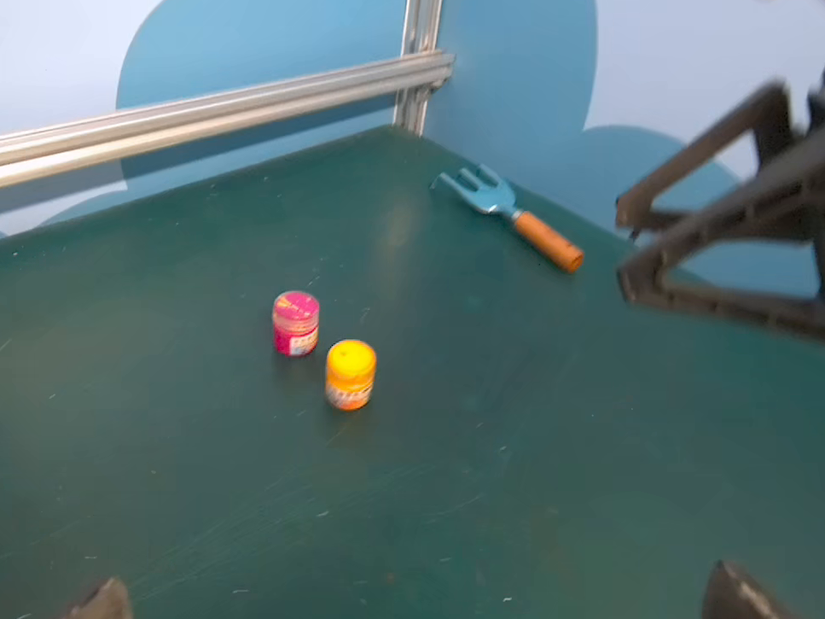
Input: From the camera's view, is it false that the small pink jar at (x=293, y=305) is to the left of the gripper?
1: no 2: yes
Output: 1
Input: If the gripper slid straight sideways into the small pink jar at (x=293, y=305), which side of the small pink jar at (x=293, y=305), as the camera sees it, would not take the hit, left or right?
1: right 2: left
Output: 2
